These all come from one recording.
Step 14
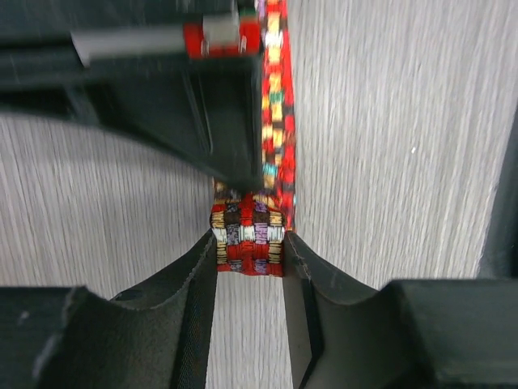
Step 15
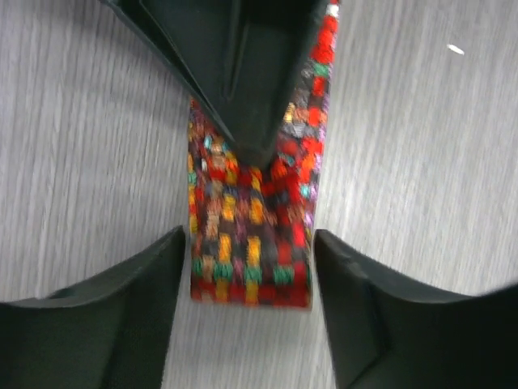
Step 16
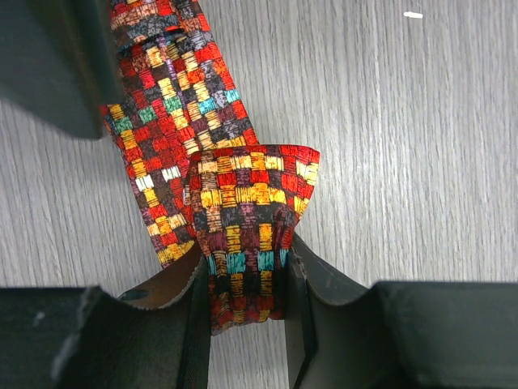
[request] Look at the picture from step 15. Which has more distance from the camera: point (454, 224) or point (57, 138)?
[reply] point (454, 224)
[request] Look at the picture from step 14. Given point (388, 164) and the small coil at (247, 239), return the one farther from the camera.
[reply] point (388, 164)
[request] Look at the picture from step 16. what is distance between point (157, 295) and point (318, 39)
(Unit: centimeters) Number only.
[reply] 13.4
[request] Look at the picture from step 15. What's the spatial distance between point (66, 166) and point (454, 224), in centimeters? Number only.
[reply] 20.0
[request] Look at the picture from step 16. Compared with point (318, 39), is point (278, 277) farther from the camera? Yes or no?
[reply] No
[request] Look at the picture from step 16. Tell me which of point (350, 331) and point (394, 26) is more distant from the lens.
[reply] point (394, 26)
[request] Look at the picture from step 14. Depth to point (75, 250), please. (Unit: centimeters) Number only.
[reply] 18.3
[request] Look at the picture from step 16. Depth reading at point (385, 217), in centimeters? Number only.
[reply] 15.6
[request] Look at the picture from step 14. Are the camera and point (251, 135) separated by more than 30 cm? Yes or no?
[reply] No
